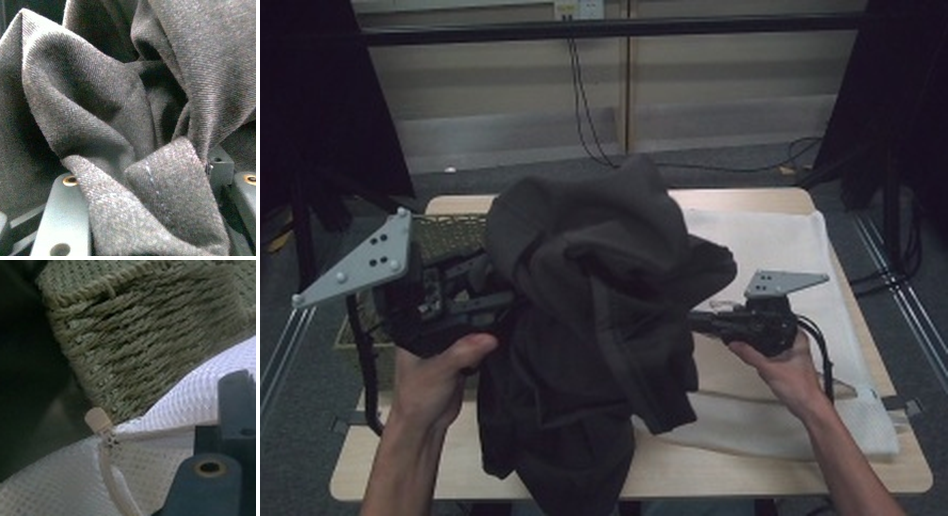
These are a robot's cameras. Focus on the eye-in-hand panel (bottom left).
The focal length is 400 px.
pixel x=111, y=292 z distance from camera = 18.2 cm
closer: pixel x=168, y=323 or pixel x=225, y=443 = pixel x=225, y=443
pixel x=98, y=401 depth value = 21.4 cm
